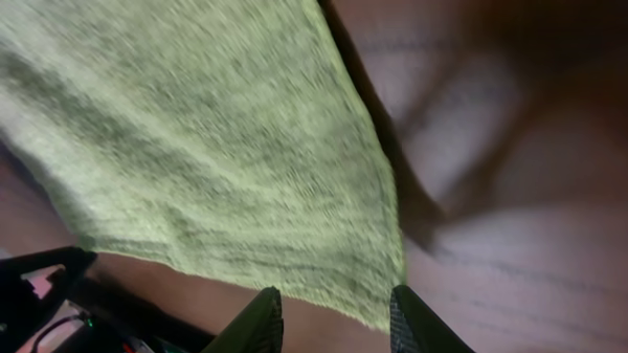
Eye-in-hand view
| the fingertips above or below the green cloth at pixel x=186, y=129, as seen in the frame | below |
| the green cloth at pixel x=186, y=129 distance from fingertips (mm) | 80 |
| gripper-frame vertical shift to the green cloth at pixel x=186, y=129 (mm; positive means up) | 40 |
